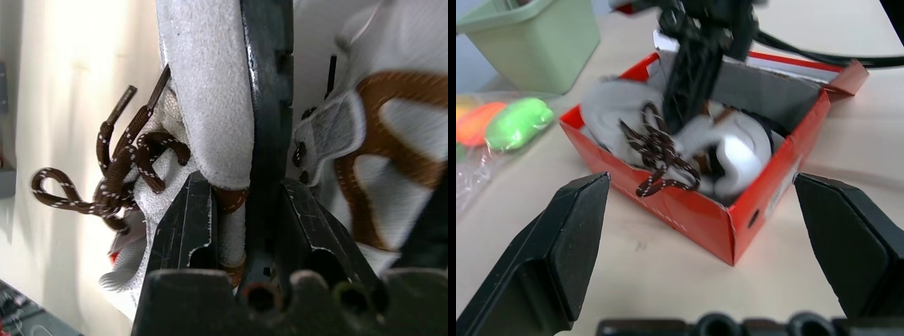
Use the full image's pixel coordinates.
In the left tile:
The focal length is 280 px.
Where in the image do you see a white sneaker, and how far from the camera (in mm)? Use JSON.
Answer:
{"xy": [210, 91], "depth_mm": 68}

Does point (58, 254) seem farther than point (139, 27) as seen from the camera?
Yes

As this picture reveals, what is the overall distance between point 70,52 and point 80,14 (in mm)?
34

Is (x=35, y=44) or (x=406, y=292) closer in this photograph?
(x=406, y=292)

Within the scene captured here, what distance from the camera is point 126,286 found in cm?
10.5

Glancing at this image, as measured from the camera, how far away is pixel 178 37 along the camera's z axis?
0.224ft

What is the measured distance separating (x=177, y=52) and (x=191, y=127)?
0.062ft

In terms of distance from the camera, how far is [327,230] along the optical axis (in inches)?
2.64

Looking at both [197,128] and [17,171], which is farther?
[17,171]

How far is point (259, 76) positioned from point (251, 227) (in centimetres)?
4.3

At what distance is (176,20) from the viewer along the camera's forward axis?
67 millimetres

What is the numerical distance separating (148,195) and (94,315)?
0.818 ft

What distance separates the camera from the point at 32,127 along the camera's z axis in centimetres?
28.8

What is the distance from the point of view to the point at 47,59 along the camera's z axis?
0.263 meters

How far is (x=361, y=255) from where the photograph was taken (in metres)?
0.063

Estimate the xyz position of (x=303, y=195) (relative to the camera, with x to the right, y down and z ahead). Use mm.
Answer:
(23, 8, 78)

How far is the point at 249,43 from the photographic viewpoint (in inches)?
2.60

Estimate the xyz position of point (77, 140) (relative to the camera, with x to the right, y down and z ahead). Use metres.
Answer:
(-0.135, -0.024, 0.260)
